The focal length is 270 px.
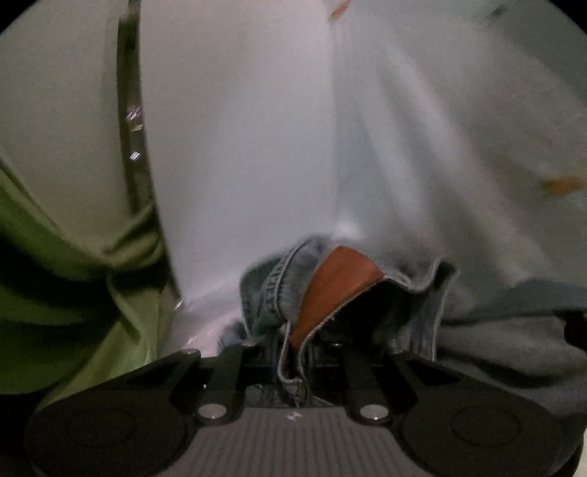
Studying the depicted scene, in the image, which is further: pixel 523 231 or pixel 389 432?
pixel 523 231

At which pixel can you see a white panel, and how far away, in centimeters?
(239,147), 39.5 centimeters

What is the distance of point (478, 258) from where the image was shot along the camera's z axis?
16.58 inches

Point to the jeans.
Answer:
(272, 290)

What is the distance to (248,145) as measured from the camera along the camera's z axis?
40.6 cm

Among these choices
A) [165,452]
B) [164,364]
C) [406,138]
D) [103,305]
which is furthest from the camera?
[406,138]

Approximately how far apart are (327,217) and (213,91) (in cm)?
37.0

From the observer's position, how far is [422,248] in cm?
51.2

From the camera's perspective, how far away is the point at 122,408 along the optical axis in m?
0.05

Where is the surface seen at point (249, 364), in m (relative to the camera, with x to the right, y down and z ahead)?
(-0.015, 0.034, 0.088)

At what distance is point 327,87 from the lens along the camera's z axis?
488 millimetres

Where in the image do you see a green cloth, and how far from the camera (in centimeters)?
(73, 294), 21.9 centimeters

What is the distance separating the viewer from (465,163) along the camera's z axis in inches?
14.91

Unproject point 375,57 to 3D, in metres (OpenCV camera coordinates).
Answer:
(0.161, -0.408, 0.410)

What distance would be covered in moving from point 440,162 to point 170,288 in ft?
1.62

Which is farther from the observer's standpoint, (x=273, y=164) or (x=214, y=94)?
(x=273, y=164)

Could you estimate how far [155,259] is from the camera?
322mm

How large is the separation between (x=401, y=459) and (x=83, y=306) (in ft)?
1.05

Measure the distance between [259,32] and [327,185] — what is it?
354mm

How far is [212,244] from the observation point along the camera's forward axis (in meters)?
0.41
